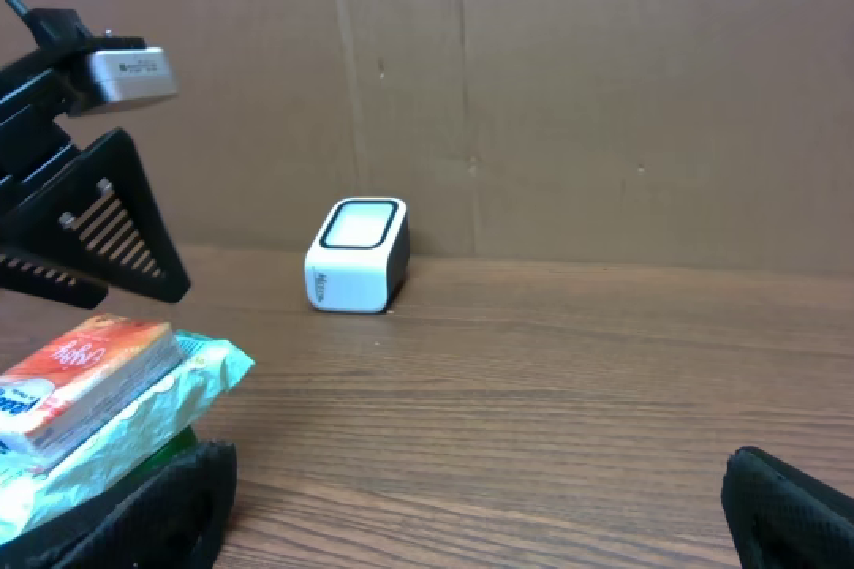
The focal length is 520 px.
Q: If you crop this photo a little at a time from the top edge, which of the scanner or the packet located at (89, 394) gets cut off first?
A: the scanner
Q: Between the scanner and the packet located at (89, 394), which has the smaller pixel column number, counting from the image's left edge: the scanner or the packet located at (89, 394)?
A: the packet
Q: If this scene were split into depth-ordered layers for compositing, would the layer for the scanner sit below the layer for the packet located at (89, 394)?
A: yes
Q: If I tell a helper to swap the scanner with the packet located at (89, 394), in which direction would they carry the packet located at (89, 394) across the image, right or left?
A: right
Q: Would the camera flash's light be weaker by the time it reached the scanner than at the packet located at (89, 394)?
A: yes
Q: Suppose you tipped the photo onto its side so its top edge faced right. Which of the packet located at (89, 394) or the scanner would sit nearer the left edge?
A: the packet
